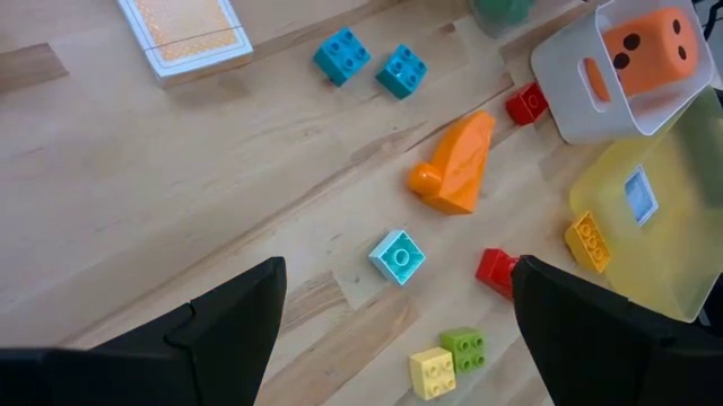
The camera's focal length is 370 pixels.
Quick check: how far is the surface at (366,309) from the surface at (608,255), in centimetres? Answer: 29.3 centimetres
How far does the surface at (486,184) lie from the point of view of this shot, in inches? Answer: 14.5 inches
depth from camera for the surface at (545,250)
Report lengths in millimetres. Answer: 397 millimetres
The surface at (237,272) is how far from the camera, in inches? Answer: 10.3 inches
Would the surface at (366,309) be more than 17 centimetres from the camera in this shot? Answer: yes
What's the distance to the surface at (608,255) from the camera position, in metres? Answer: 0.407 metres
